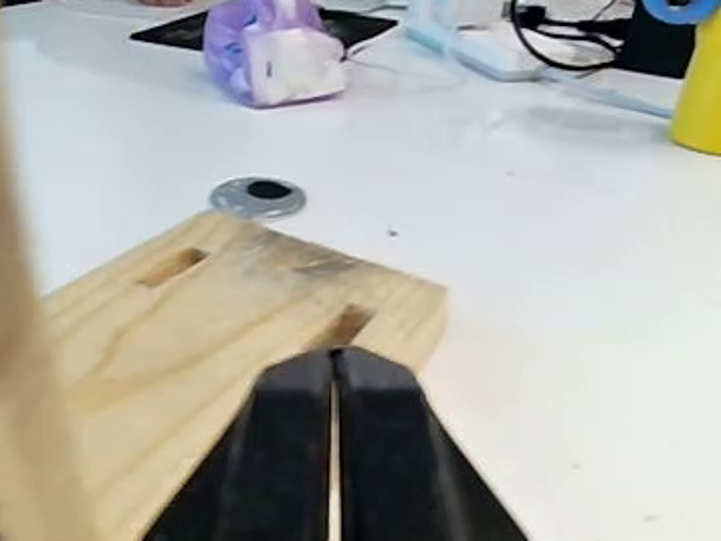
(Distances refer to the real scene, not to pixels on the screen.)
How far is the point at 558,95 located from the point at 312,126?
0.872 feet

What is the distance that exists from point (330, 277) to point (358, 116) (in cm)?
30.1

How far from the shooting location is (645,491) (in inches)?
8.18

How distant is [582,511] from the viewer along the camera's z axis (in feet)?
0.650

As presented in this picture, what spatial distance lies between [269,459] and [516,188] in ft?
1.246

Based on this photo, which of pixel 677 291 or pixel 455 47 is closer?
pixel 677 291

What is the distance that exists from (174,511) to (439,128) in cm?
48.4

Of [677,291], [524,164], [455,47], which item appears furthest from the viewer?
[455,47]

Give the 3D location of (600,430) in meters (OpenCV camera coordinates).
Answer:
(0.090, 0.061, 0.231)

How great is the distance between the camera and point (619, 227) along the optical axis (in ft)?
1.260

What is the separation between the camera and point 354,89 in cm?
59.1

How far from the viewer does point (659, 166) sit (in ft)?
1.569

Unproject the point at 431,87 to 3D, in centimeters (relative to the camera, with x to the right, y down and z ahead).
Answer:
(6.6, -17.2, 61.6)

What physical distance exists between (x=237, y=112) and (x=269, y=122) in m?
0.034

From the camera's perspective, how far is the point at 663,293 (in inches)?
12.62

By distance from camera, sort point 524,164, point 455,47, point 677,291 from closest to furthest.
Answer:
point 677,291
point 524,164
point 455,47

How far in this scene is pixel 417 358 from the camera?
9.37 inches

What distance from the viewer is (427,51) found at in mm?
739

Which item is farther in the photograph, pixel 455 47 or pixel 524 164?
pixel 455 47

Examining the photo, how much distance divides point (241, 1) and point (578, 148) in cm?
31.2

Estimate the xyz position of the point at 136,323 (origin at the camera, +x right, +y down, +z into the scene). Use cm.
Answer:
(-8.2, 2.0, 21.9)

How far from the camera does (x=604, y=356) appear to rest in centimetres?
27.2
